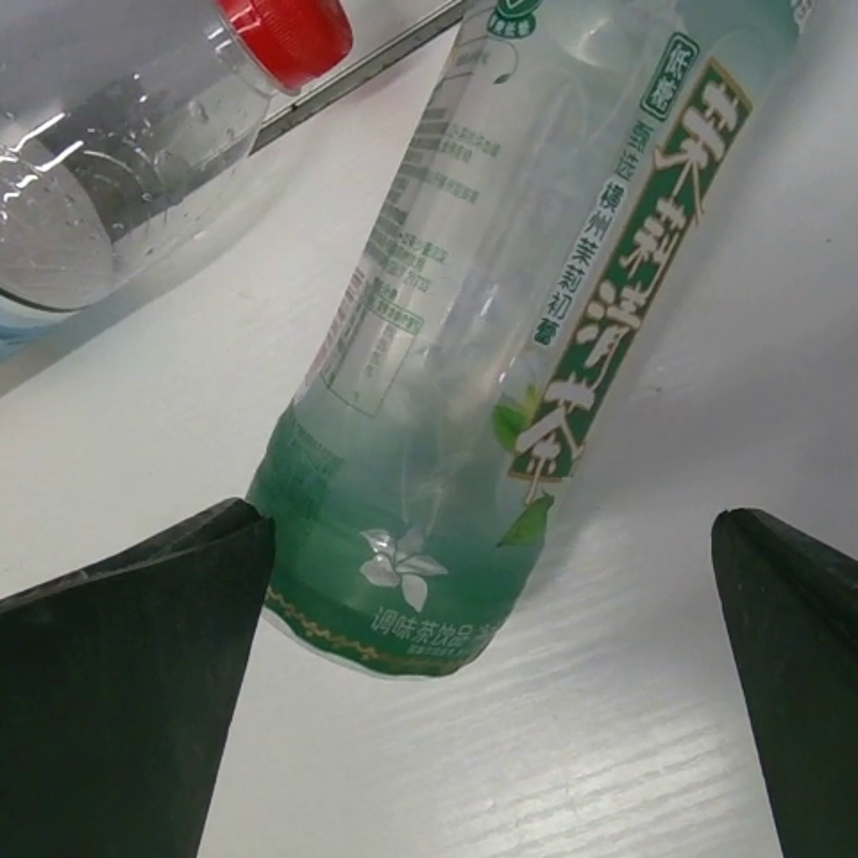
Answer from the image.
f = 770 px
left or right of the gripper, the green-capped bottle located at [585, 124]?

right

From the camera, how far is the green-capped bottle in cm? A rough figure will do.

13 centimeters

